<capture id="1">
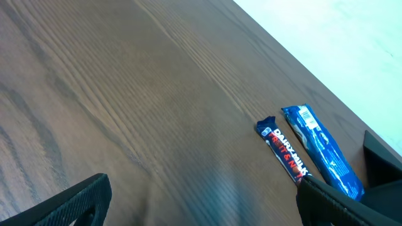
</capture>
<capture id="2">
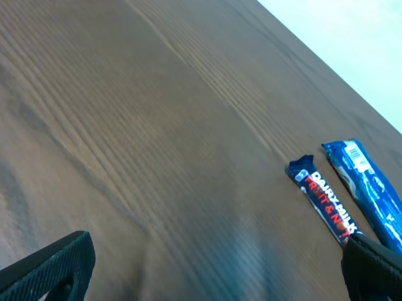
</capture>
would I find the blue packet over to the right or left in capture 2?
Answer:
right
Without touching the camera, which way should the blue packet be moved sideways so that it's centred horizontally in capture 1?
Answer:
left
